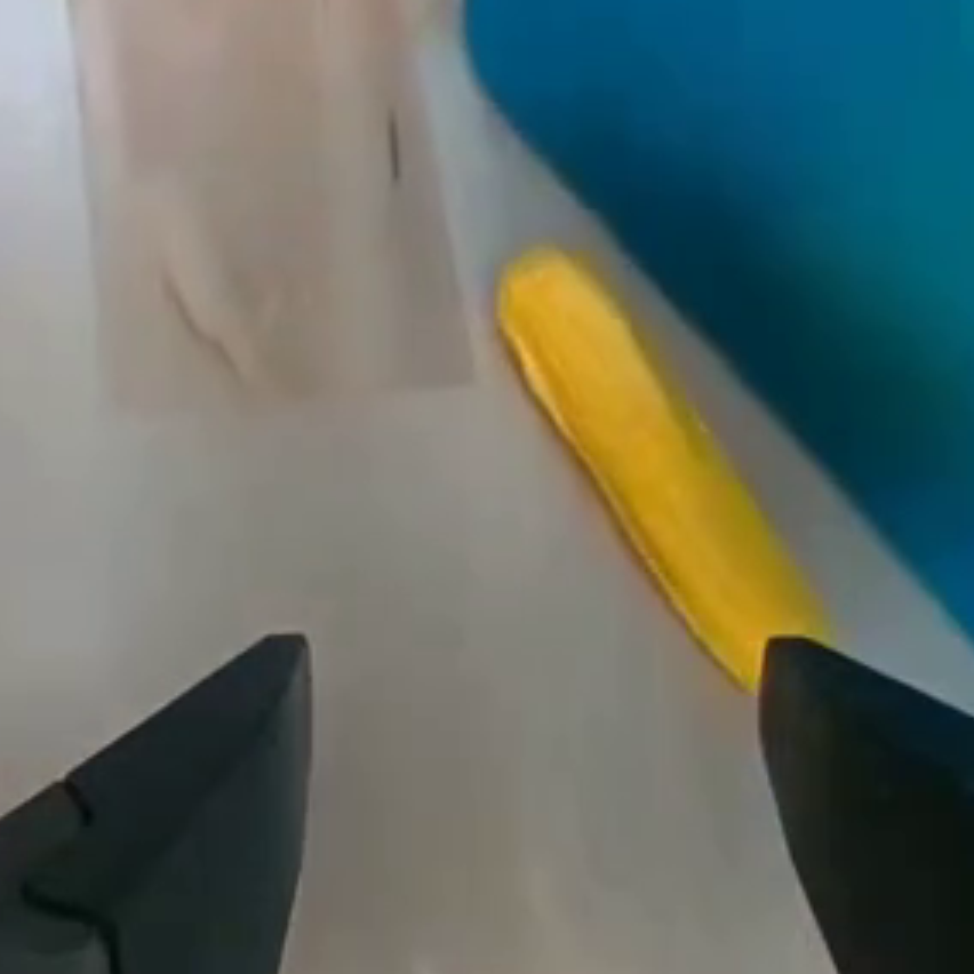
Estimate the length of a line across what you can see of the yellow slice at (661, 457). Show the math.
True span: about 1.4 cm
Edge pixels: (604, 496), (704, 429)
Span in the image = sqrt((704 - 604)^2 + (496 - 429)^2) = 120 px
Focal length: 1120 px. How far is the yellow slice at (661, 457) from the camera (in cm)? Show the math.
Depth = focal length * true span / span in the image = 1120 * 1.4 / 120 = 13.1 cm
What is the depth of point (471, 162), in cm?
14.7
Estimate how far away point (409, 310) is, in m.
0.14
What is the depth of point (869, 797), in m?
0.09
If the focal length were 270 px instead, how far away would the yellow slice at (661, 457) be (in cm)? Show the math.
Depth = focal length * true span / span in the image = 270 * 1.4 / 120 = 3.1 cm
